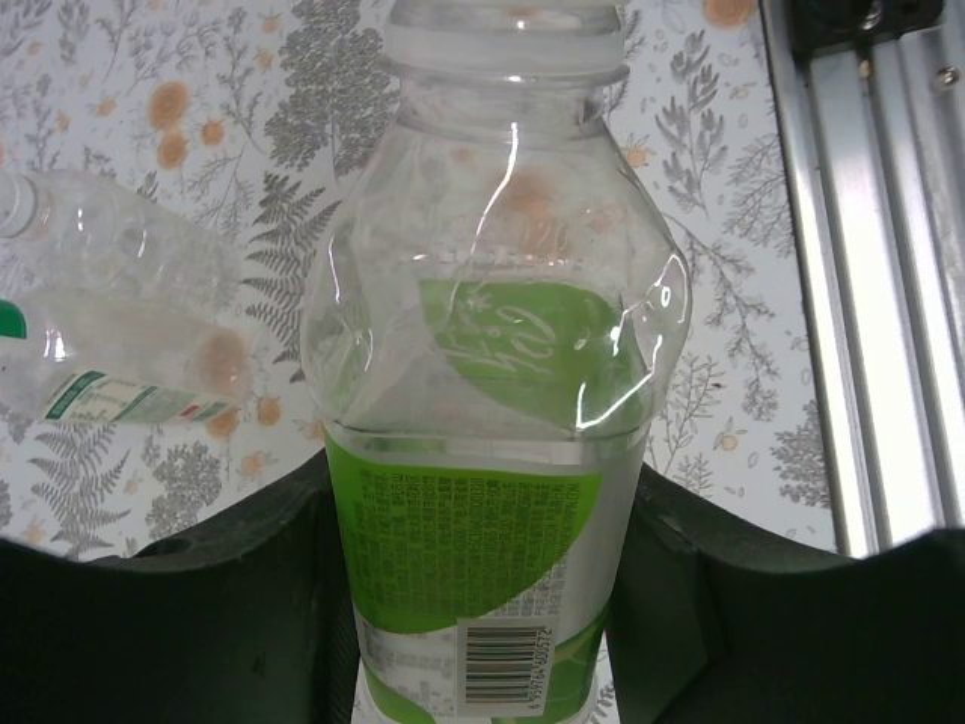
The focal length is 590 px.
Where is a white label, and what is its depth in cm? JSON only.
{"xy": [92, 395], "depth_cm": 31.2}
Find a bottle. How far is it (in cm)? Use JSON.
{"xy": [498, 315], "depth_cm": 7.9}
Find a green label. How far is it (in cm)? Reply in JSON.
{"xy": [444, 542], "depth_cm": 8.7}
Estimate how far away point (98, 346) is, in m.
0.301
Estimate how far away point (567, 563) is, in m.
0.090
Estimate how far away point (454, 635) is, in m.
0.098
